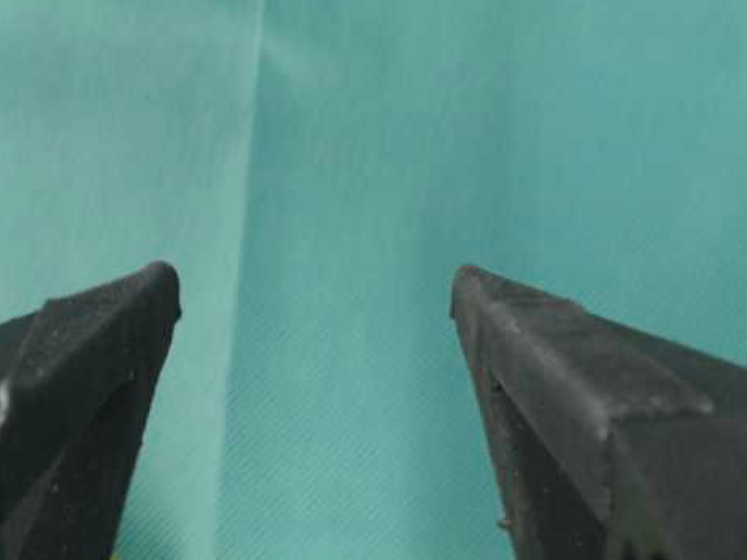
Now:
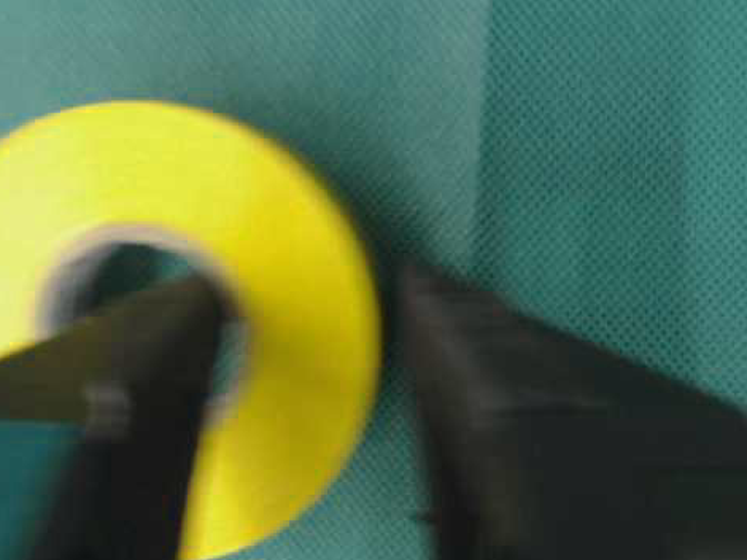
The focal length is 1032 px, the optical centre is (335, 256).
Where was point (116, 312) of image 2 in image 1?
on the gripper
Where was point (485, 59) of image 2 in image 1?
[220, 430]
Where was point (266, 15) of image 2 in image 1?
hidden
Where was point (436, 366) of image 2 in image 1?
on the gripper
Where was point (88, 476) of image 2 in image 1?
on the gripper
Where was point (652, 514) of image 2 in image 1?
on the gripper
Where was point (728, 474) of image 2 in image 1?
on the gripper
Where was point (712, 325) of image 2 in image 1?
out of view
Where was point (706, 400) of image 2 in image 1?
on the gripper
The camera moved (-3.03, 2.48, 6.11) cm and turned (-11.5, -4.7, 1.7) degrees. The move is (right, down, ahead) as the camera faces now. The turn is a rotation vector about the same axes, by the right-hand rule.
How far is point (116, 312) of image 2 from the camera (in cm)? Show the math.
Match in image 1: it moves with the camera, so can't triangulate
Depth by eye ≈ 12.3 cm
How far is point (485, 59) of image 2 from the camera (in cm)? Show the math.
Match in image 1: (220, 430)
Lens distortion: small
With the camera's turn undone = (220, 430) rotated by (11.5, 4.7, -1.7) degrees = (308, 223)
Disparity in x = 308 - 485 = -177 px
Pixels from centre = 308 - 335 = -27 px
Depth = (focal length * move right - pixels from centre * move ahead) / disparity = (1032 * (-3.03) - (-27) * 6.11) / (-177) = (-3126.96 - (-164.97)) / (-177) = -2961.99 / (-177) = 16.7 cm
